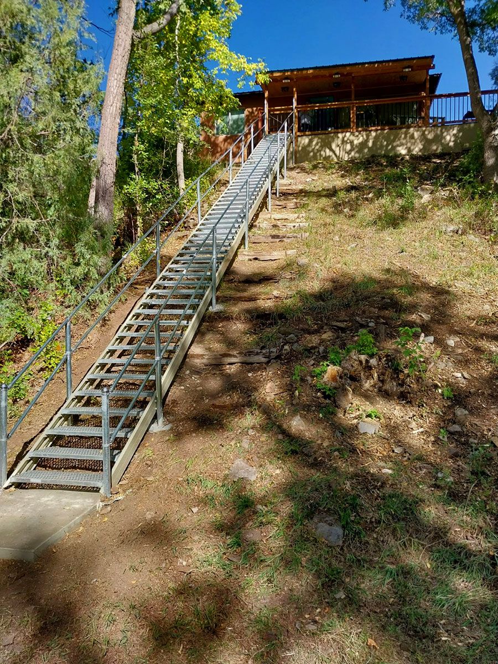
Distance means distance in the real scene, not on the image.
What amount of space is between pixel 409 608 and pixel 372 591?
0.25 meters

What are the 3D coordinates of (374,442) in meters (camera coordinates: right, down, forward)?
(1.23, 1.08, 4.52)

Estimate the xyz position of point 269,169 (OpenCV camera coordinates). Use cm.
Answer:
(57, -447, 1266)

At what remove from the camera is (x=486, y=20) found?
38.2ft

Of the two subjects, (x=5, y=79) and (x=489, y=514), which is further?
(x=5, y=79)

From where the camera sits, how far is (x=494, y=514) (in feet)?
11.9

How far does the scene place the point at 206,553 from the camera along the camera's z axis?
138 inches

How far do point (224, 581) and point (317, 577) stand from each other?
2.15ft

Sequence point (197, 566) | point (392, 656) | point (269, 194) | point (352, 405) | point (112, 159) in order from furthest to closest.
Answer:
point (269, 194) → point (112, 159) → point (352, 405) → point (197, 566) → point (392, 656)

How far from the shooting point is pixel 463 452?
429 cm

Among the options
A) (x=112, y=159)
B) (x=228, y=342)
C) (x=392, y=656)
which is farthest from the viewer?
(x=112, y=159)

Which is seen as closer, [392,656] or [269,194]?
[392,656]

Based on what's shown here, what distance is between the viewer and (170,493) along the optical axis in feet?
13.7

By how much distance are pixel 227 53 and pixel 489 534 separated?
42.4ft

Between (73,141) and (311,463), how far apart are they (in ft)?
22.3

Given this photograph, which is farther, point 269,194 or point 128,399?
point 269,194

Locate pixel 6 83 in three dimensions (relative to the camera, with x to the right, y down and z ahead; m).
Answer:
(-3.78, -3.88, 7.18)

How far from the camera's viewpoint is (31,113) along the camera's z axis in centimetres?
758

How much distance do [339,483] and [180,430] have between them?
1920 mm

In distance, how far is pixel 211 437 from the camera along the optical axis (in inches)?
192

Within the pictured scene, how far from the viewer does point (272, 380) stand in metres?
5.56

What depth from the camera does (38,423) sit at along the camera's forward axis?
6000 mm

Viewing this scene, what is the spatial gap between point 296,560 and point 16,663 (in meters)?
1.85
